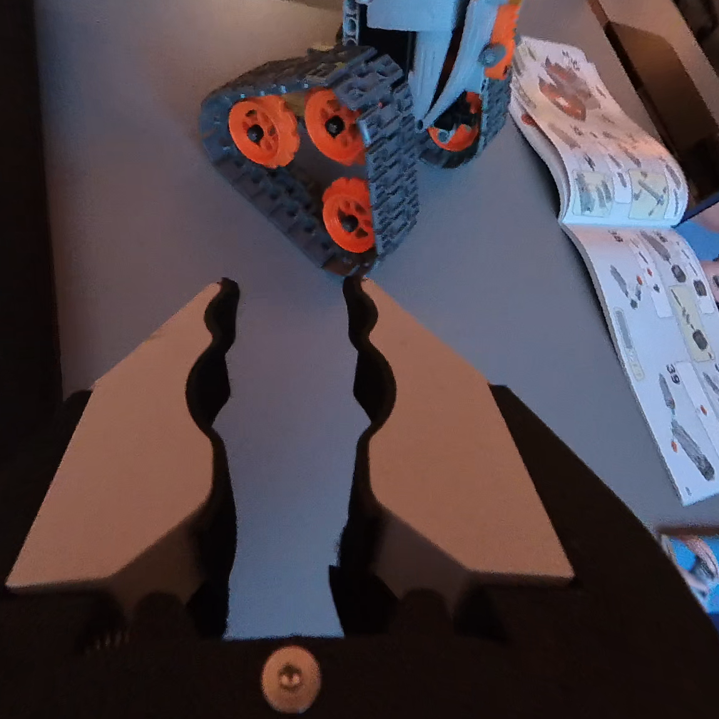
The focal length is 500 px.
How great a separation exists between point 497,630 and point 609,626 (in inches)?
0.50

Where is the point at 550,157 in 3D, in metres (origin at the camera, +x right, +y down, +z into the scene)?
(0.127, -0.142, 0.359)

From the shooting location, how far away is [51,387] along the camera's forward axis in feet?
0.54

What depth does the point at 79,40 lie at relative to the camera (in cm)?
22.5

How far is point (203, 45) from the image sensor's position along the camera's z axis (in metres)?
0.26

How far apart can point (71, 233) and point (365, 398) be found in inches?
6.34

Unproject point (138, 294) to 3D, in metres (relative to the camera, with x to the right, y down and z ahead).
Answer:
(-0.095, -0.028, 0.201)

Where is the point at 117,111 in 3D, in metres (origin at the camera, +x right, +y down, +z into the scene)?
(-0.119, -0.122, 0.224)

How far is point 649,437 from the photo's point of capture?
0.33 metres

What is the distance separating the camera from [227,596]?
0.602 feet

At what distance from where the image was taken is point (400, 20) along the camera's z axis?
192mm

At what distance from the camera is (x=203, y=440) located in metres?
0.08

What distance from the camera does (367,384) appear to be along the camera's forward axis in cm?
10.9

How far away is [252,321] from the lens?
22.4cm
